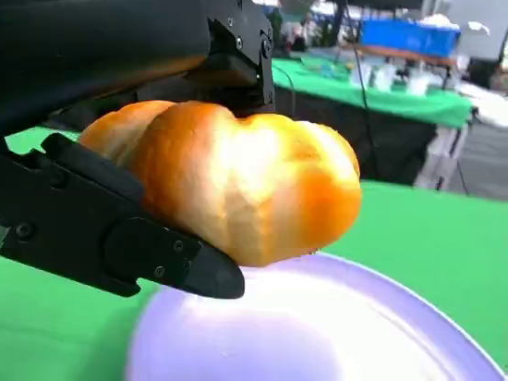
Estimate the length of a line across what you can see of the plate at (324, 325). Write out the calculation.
Real size ≈ 19.0 cm
Edges: (141, 316), (447, 316)
Apparent size = 447 − 141 = 306 px
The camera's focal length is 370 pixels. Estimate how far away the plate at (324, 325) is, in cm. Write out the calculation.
Depth = focal length × real size / apparent size = 370 × 19.0 / 306 = 23.0 cm
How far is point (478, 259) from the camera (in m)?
0.34
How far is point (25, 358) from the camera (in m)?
0.19
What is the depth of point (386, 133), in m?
0.97
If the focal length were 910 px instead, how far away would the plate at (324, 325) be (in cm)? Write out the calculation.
Depth = focal length × real size / apparent size = 910 × 19.0 / 306 = 56.5 cm
